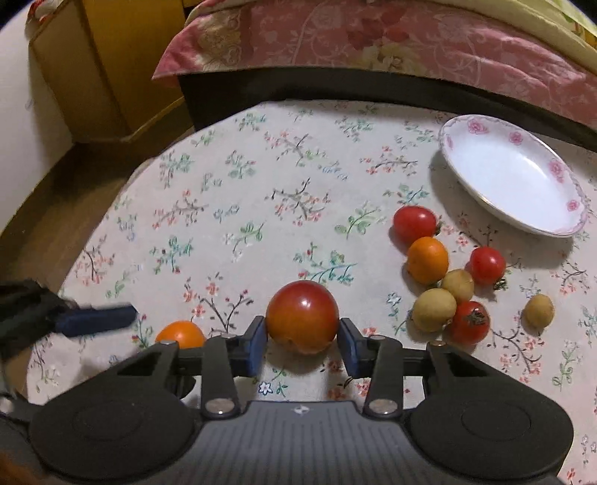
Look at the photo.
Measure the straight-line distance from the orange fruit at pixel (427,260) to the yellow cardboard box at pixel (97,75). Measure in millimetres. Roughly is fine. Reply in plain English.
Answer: Somewhere around 840 millimetres.
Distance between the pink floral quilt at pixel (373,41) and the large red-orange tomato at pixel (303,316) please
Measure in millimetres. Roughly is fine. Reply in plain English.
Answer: Approximately 341 millimetres.
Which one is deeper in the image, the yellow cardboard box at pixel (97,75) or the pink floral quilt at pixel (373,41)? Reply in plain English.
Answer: The yellow cardboard box, I'd say.
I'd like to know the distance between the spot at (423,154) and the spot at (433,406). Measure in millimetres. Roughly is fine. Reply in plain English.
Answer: Straight line: 277 millimetres.
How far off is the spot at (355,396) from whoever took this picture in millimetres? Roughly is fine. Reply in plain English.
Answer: Close to 152 millimetres.
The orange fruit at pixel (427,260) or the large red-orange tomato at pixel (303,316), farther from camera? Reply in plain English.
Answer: Farther: the orange fruit
